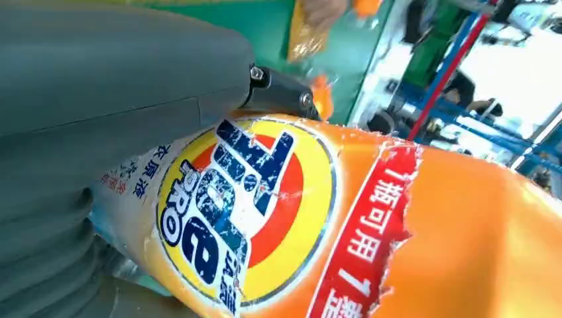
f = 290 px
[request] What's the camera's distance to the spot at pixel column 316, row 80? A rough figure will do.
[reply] Roughly 539 millimetres
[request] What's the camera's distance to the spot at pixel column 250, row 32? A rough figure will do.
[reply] Roughly 395 millimetres
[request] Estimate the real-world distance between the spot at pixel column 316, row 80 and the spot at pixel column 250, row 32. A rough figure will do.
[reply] Roughly 182 millimetres
